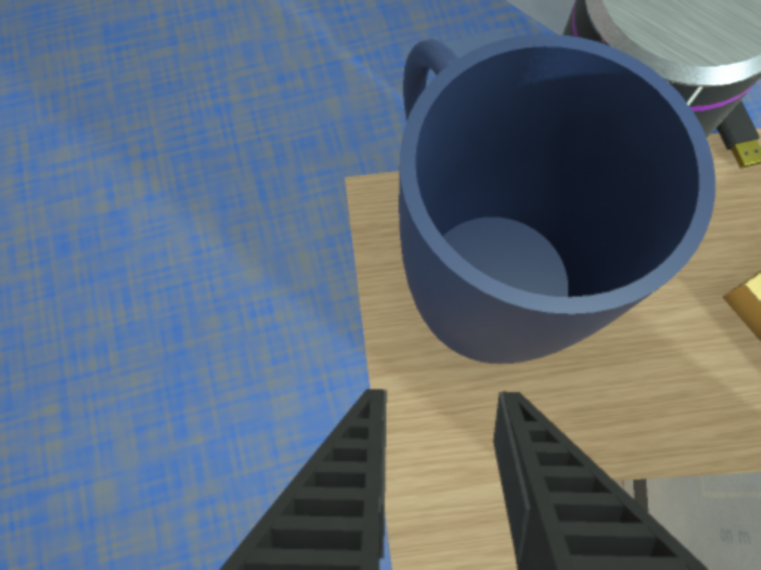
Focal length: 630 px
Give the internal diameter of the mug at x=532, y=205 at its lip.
8.5cm.

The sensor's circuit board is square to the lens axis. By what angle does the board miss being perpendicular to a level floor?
72 deg.

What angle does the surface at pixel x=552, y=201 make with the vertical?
8 deg.

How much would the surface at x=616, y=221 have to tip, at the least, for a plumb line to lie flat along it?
4 deg.

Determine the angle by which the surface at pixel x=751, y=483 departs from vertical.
0 deg.

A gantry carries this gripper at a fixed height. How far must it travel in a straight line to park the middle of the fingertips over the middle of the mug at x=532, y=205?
9.1cm.

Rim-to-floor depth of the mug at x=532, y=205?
11.4cm.

